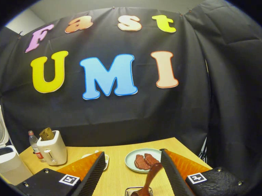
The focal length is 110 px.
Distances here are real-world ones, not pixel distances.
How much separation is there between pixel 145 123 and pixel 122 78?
0.361m

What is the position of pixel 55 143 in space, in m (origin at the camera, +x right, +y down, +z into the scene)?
(-0.377, 0.243, 0.391)

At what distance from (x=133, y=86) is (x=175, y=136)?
0.512m

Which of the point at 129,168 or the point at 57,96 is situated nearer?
the point at 129,168

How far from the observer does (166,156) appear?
0.375 ft

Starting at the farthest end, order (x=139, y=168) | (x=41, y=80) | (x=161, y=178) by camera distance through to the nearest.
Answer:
(x=41, y=80), (x=139, y=168), (x=161, y=178)

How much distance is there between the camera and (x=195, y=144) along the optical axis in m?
0.655

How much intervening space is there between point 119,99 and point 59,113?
43.1cm

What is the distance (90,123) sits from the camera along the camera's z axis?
0.644 metres

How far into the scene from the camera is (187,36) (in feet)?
2.308

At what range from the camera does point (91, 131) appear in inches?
25.38

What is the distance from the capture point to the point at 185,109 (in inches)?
27.86

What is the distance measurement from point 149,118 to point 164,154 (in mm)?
581

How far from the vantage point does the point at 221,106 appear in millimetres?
543

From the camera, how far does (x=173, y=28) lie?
2.341ft

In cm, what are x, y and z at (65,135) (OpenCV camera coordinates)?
(-46.4, 28.7, 61.7)

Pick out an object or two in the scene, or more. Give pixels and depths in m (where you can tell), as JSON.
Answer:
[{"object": "wooden spoon", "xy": [148, 182]}, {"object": "water bottle", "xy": [33, 142]}, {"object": "wooden table", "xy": [118, 176], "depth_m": 0.346}, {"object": "open cooker", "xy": [6, 159]}]

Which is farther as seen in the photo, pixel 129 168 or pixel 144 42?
pixel 144 42
